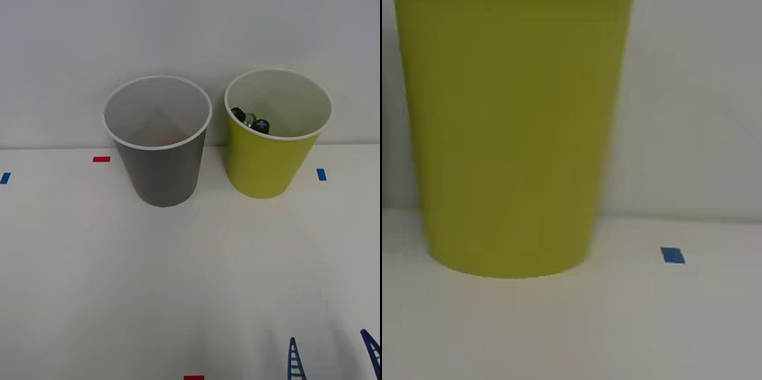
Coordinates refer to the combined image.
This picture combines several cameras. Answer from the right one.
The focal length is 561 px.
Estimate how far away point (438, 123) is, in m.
0.437
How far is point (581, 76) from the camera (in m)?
0.414
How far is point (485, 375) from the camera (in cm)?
34.7
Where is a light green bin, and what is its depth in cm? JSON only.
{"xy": [518, 124], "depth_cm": 41.9}
